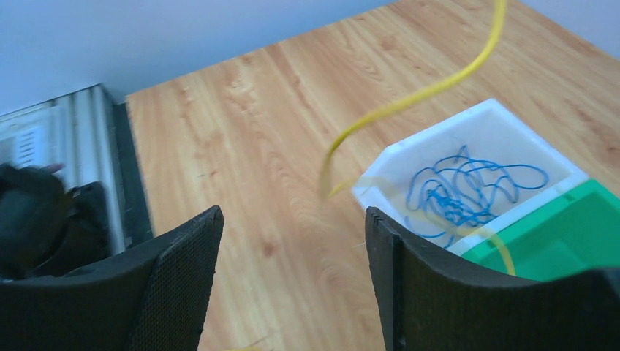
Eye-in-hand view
Q: If a grasp were aimed at the exact centre of this view, on which side of the white bin at (485, 128) would the gripper close, left or right?
Options: right | left
A: left
Q: With x growing to the right, is centre_x minus the green plastic bin at (562, 240)'s x less than zero?
Options: yes | no
A: yes
Q: To move the green plastic bin at (562, 240) to the centre of the picture, should it be slid left or right?
Options: left | right
A: left
